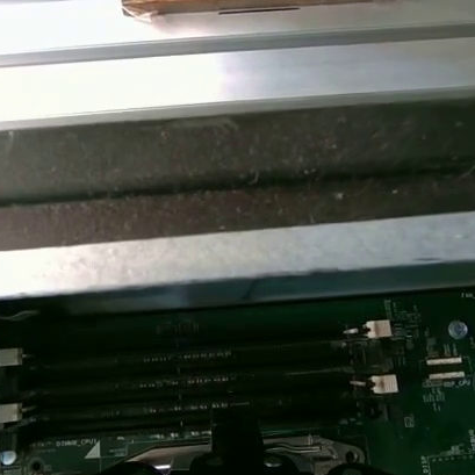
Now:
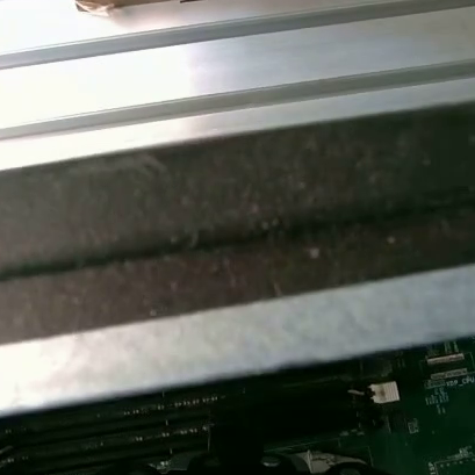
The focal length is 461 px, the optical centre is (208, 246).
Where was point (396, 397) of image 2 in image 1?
[395, 389]
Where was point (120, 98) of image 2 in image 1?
[156, 97]
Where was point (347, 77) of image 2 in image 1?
[370, 93]
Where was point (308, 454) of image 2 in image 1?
[309, 438]
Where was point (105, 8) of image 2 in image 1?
[149, 14]
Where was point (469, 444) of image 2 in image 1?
[461, 442]
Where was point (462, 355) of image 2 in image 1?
[460, 359]
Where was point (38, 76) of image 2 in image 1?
[83, 72]
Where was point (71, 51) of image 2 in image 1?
[114, 52]
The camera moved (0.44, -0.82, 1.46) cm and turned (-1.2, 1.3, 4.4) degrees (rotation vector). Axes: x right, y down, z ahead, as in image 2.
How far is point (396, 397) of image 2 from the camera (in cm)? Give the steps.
In image 1: (395, 389)
Lens distortion: small
With the camera's turn undone = (395, 389) rotated by (1.2, -1.3, -4.4) degrees = (392, 363)
Shift in y = 363 - 397 = -34 px
Pixels from centre = 363 - 246 = 117 px
Depth = (focal length * move down - pixels from centre * move ahead) / shift = (461 * (-0.82) - 117 * 1.46) / (-34) = (-378.02 - 170.82) / (-34) = -548.84 / (-34) = 16.1 cm
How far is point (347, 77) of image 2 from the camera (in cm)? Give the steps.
In image 1: (370, 93)
Lens distortion: small
With the camera's turn undone = (370, 93) rotated by (1.2, -1.3, -4.4) degrees = (347, 72)
Shift in y = 72 - 77 = -5 px, too small to triangulate
Estimated depth ~ 22.4 cm
